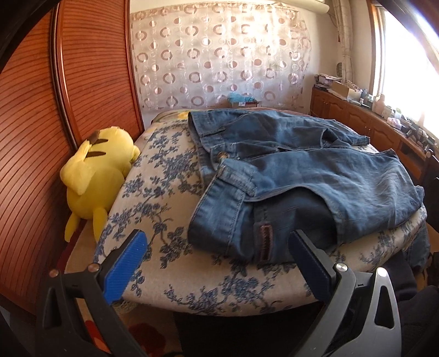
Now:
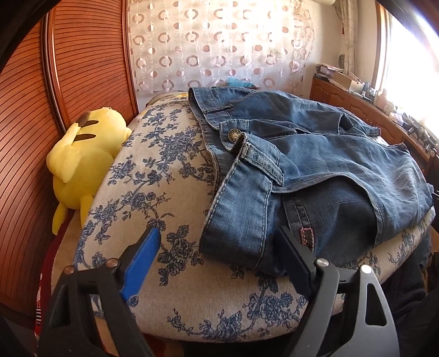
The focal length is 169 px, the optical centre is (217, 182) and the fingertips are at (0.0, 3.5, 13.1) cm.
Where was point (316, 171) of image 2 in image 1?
[291, 183]
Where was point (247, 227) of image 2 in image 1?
[218, 224]
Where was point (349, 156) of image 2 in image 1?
[329, 167]
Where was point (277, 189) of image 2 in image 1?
[249, 198]
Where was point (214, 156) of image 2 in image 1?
[202, 175]
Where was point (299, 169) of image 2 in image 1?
[275, 183]
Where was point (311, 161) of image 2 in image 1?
[287, 176]
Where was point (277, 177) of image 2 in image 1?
[248, 190]
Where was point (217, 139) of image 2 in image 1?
[209, 161]
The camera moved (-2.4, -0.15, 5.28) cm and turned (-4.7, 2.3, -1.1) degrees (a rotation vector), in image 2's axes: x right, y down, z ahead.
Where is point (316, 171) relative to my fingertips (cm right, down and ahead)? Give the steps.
In image 1: (291, 183)
Lens distortion: too large to triangulate
Estimated depth: about 18.2 cm
Right of the camera: about 12.1 cm
Down from the camera: about -1.4 cm
Offset = (right, down, depth) - fingertips = (12.1, -1.4, 18.2) - (0.0, 3.5, 13.1) = (12.1, -4.9, 5.1) cm
Between the fingers? no
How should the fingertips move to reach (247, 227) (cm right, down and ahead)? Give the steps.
In image 1: (218, 224)
Lens distortion: small
Corrected for the turn = (218, 224) rotated by (4.7, -2.3, 1.1) degrees = (211, 210)
Disparity in x = 211 - 247 = -36 px
Pixels from centre = 211 - 217 = -6 px
Depth = (focal length * move right - pixels from centre * move ahead) / disparity = (169 * (-2.4) - (-6) * 5.28) / (-36) = (-405.6 - (-31.68)) / (-36) = -373.92 / (-36) = 10.4 cm
Right of the camera = (x - centre x) * depth / focal length = (247 - 217) * 10.4 / 169 = 1.8 cm
Down from the camera = (y - centre y) * depth / focal length = (227 - 182) * 10.4 / 169 = 2.8 cm
Offset = (right, down, depth) - fingertips = (1.8, 2.8, 10.4) - (0.0, 3.5, 13.1) = (1.8, -0.7, -2.7) cm
Between the fingers? maybe
